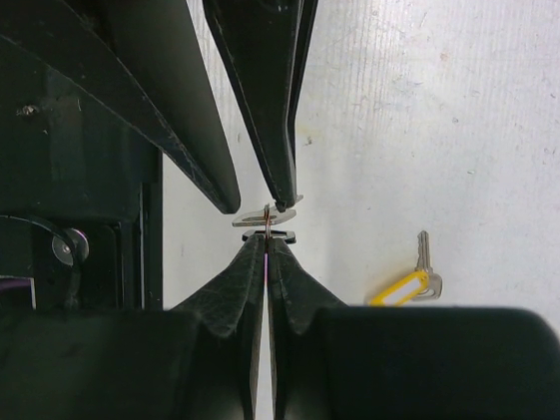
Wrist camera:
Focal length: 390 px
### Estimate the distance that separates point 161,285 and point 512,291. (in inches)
approx. 10.5 inches

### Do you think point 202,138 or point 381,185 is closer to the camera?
point 202,138

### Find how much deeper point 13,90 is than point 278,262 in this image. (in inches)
approx. 6.7 inches

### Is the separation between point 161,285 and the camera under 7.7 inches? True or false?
false

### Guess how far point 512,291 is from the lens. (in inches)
approx. 11.6 inches

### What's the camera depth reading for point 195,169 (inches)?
approx. 4.5 inches

